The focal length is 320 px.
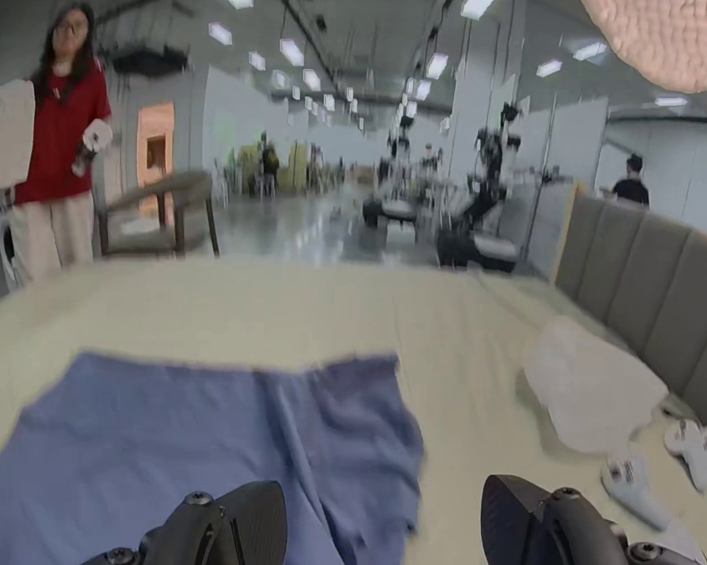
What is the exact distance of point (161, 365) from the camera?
46.2 centimetres

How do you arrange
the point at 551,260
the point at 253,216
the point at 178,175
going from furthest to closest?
the point at 253,216, the point at 551,260, the point at 178,175

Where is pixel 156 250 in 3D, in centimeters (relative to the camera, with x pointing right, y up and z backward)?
(-90.8, 18.2, -131.1)

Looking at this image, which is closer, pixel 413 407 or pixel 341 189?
pixel 413 407

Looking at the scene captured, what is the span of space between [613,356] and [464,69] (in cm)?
622.4

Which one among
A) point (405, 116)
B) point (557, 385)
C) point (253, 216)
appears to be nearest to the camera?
point (557, 385)

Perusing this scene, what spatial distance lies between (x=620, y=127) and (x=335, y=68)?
715.8 centimetres

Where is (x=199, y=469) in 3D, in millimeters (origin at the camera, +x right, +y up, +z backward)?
(-182, -201, -292)

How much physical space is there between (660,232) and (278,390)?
2.872 feet

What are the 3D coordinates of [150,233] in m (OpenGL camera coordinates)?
(-1.138, 0.317, -1.576)

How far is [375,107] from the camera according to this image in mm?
6913

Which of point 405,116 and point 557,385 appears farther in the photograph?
point 405,116

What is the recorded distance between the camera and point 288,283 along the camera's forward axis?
82.5 centimetres

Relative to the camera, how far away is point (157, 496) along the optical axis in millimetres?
248

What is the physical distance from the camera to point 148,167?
6.164m

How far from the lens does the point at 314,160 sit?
7.152 meters

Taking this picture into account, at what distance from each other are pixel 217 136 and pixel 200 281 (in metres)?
6.815

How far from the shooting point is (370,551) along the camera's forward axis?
0.219 metres

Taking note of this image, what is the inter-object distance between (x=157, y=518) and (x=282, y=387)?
0.231m

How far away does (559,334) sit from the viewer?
0.464 m

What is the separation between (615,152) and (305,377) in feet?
30.632

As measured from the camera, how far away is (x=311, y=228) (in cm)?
411.5

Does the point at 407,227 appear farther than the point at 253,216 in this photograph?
No
